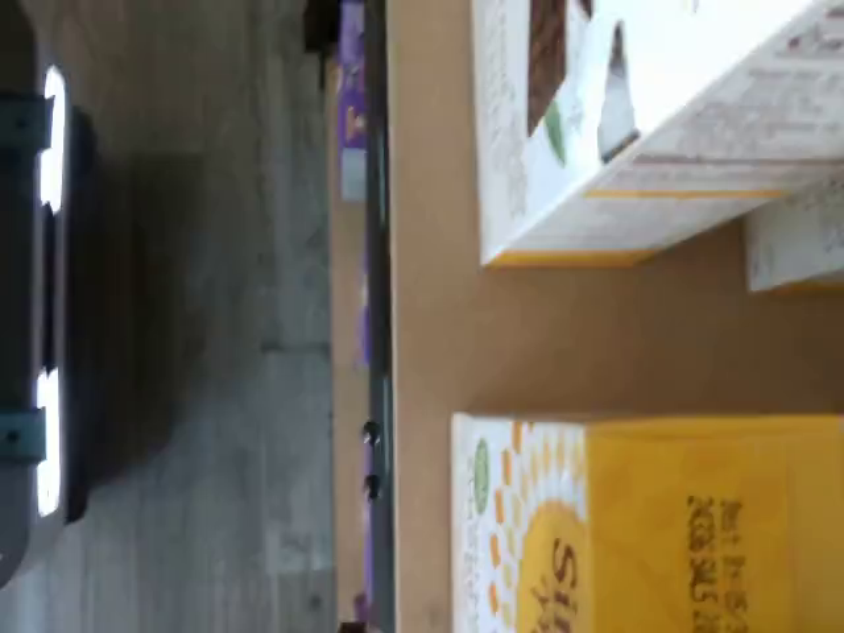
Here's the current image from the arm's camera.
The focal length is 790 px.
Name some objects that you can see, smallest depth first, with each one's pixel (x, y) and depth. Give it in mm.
1. yellow box: [722, 524], 125 mm
2. white box: [609, 132], 148 mm
3. white box: [797, 241], 248 mm
4. purple box: [351, 87], 730 mm

